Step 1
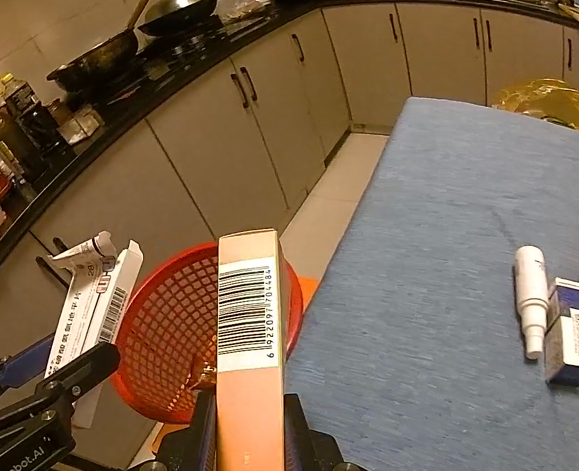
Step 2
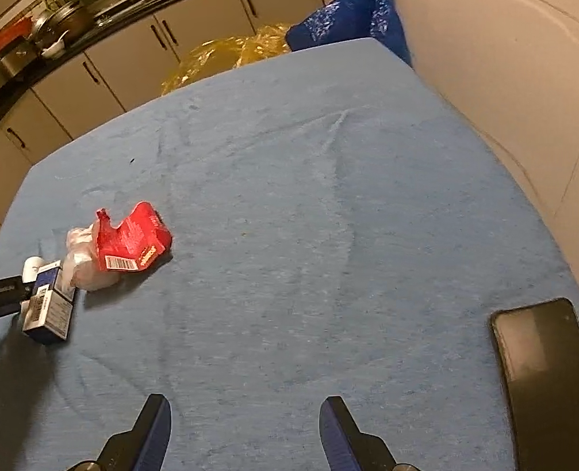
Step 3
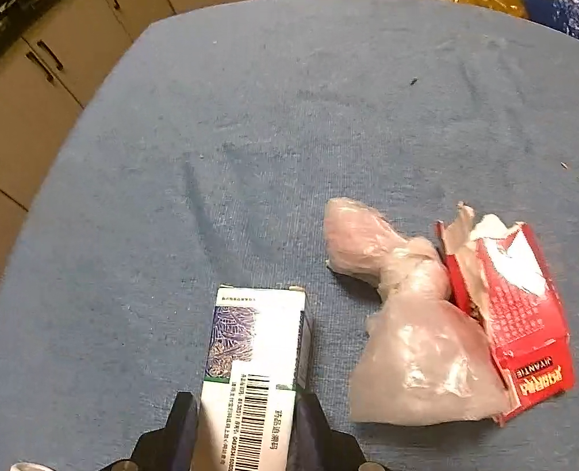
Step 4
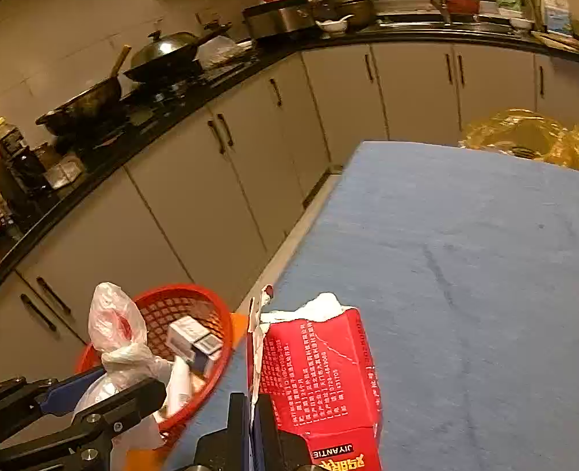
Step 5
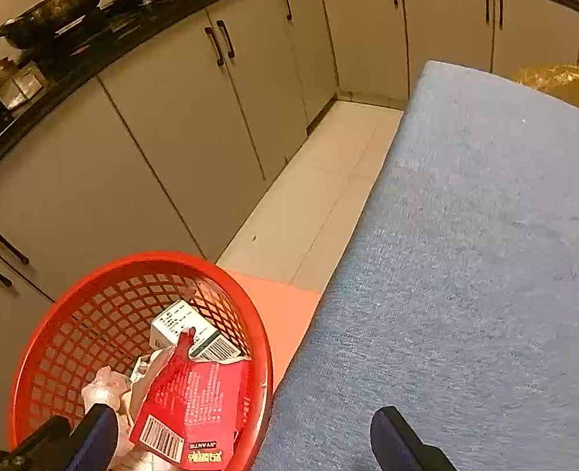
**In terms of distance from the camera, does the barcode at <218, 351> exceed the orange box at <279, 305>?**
no

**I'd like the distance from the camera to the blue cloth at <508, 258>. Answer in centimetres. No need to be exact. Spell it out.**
twenty-one centimetres

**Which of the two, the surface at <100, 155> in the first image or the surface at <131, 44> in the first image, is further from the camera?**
the surface at <131, 44> in the first image

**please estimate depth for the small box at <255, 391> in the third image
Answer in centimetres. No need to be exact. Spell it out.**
eleven centimetres

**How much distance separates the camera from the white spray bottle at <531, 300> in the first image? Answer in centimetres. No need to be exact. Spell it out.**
twenty-three centimetres

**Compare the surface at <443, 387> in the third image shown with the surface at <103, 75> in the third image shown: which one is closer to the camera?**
the surface at <443, 387> in the third image shown

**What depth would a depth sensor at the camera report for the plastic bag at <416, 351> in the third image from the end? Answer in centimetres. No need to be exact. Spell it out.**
ten centimetres

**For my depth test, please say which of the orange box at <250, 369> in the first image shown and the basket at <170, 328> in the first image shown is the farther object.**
the basket

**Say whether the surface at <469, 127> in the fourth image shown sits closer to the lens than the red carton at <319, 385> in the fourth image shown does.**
no

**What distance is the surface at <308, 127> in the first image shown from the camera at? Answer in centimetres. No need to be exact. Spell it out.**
one hundred fifty centimetres

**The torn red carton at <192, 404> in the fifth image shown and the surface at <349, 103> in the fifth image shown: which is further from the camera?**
the surface at <349, 103> in the fifth image shown

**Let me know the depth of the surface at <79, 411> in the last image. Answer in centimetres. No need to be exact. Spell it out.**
twenty-four centimetres

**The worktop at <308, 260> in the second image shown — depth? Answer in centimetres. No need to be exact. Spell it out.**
twenty-eight centimetres

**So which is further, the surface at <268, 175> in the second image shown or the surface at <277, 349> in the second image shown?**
the surface at <268, 175> in the second image shown

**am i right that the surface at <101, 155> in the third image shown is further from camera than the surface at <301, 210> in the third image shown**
yes

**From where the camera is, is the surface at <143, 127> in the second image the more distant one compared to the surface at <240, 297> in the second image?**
yes

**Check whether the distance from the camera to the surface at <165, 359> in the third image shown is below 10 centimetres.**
no

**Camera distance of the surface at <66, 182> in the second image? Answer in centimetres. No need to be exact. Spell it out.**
forty-nine centimetres

